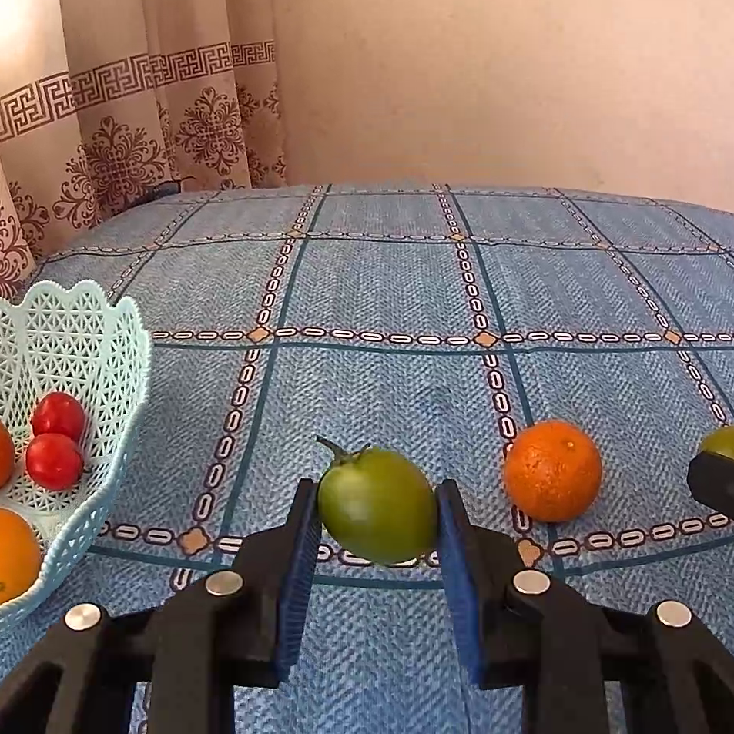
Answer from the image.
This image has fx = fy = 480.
| the green tomato - width | 1.1 inches. |
| lens-to-green tomato distance | 4.2 inches. |
